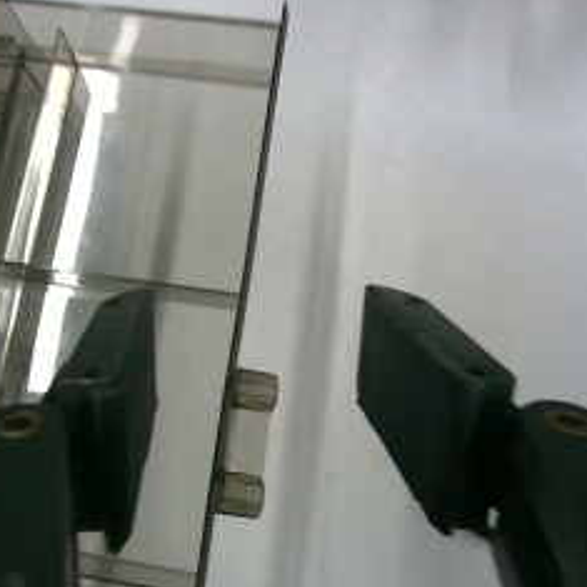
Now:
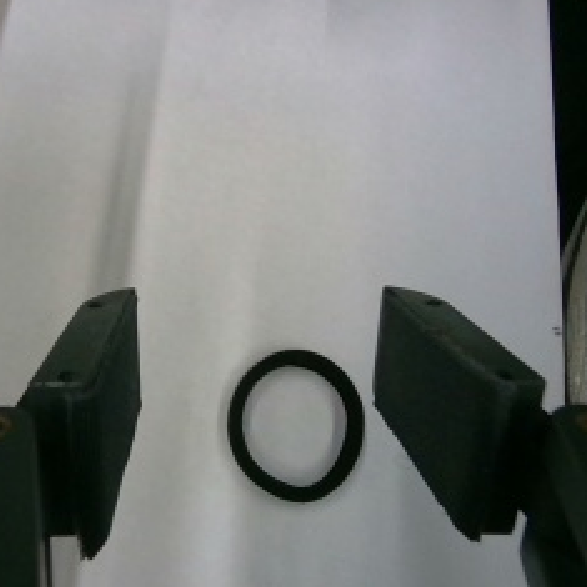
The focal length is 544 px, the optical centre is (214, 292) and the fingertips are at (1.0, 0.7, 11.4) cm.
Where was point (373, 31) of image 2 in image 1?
[554, 96]
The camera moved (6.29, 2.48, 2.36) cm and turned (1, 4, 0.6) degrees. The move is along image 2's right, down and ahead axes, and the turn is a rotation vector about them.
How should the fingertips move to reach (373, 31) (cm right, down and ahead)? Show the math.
Same point in image 1: (554, 96)
Lens distortion: small
Without the rotation = (554, 96) rotated by (-1, -4, -0.6) degrees = (500, 111)
Parallax in x = 500 - 373 = 127 px
Pixels from centre = 500 - 214 = 286 px
Depth = (focal length * move right - pixels from centre * move ahead) / parallax = (544 * 6.29 - 286 * 2.36) / 127 = (3421.76 - 674.96) / 127 = 2746.8 / 127 = 21.6 cm
Right of the camera ~ 6.4 cm
Down from the camera ~ -10.5 cm
From the fingertips = (right, down, depth) - fingertips = (6.4, -10.5, 21.6) - (1.0, 0.7, 11.4) = (5.4, -11.2, 10.2) cm
If I closed now, would that point be between the fingertips? no
